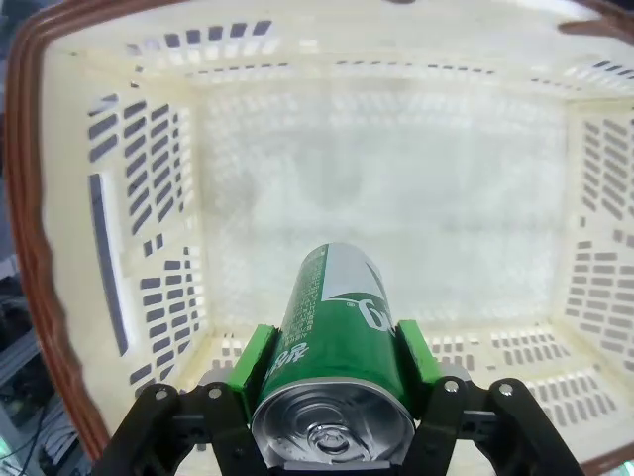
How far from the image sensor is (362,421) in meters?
0.100

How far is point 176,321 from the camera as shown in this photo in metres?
0.258

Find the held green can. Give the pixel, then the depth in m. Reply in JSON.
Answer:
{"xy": [342, 317], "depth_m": 0.130}

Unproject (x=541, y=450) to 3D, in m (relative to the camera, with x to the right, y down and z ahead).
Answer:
(0.056, 0.051, 0.066)

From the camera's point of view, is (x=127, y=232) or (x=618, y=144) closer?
(x=127, y=232)

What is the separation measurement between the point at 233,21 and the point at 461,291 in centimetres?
29.5

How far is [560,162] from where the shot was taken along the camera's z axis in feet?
0.938

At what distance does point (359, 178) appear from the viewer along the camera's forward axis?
29.9 cm

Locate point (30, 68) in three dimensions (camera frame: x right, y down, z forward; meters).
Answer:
(-0.111, -0.068, 0.095)

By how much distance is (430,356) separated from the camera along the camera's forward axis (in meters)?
0.115

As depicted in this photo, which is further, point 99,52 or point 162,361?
point 162,361

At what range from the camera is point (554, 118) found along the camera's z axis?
0.903ft

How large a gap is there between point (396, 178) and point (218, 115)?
0.162m

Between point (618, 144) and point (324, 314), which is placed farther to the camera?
point (618, 144)

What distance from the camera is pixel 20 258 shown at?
110mm

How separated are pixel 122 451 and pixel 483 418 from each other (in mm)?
99

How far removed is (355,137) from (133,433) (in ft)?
0.876

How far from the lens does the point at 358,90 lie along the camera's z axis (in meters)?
0.279
